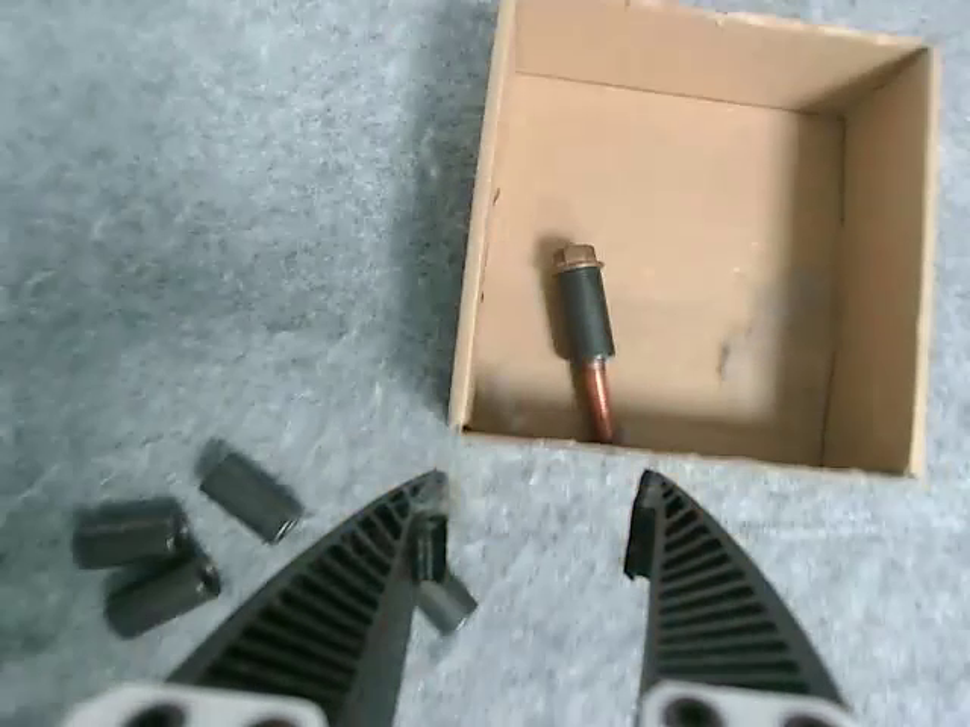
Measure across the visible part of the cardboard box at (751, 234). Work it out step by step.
True span: about 15.1 cm
Edge pixels: (473, 208), (933, 252)
Span in pixels = sqrt((933 - 473)^2 + (252 - 208)^2) = 462 px
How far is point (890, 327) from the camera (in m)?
0.24
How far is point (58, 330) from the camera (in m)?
0.26
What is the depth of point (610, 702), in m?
0.25
